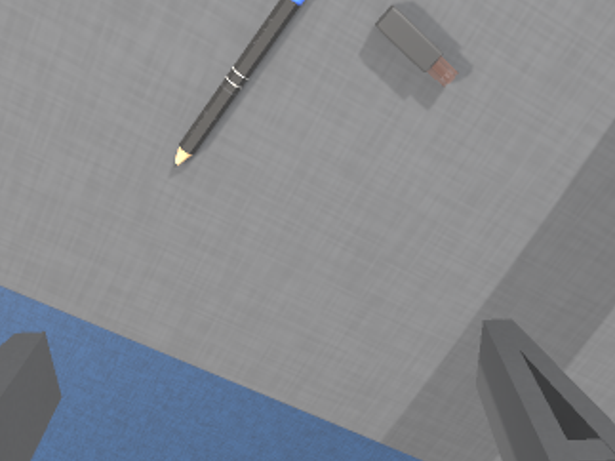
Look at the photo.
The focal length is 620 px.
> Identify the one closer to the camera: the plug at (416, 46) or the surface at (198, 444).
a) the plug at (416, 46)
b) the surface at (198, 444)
a)
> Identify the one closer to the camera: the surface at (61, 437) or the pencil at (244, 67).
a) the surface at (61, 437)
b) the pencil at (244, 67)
b)
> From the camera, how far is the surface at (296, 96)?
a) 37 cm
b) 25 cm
a)
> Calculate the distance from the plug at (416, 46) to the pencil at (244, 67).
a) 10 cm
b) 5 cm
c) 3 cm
a)
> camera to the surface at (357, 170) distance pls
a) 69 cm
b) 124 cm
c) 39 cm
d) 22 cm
c)
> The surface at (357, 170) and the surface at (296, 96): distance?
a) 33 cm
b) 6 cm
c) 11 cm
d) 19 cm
b)
